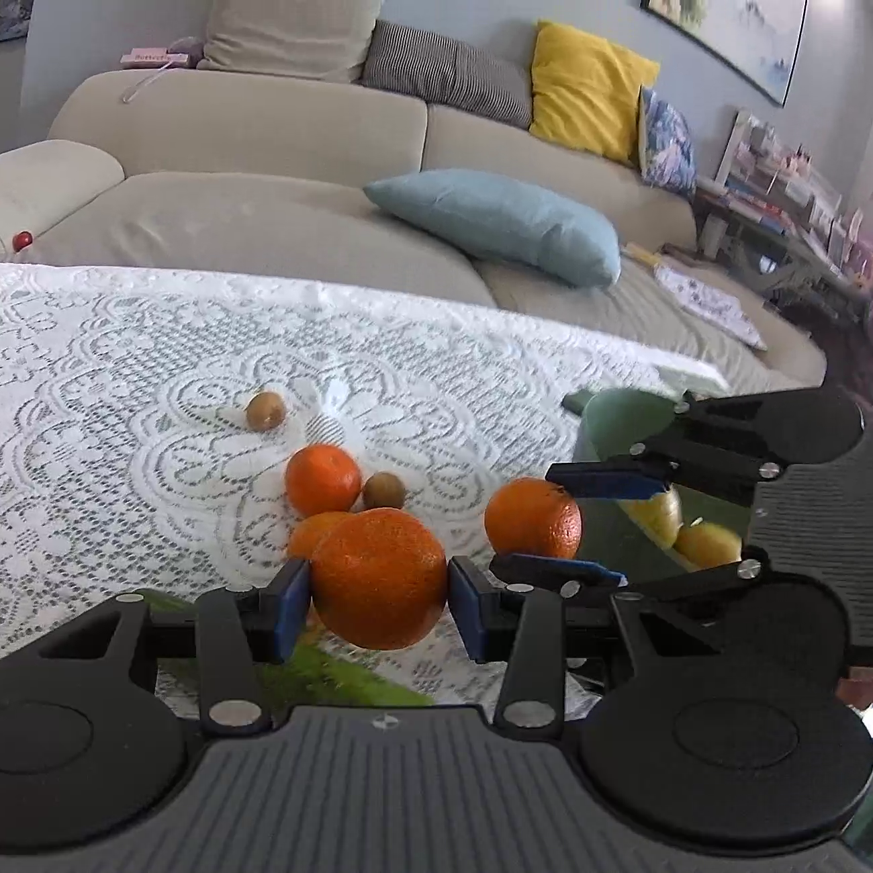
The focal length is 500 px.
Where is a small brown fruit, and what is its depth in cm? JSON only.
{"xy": [383, 492], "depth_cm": 28.9}
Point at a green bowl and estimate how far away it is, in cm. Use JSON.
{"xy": [622, 416], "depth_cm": 33.1}
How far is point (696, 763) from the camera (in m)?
0.04
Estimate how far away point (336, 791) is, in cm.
4.4
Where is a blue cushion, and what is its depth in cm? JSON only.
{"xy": [495, 216], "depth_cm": 74.2}
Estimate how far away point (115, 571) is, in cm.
22.6
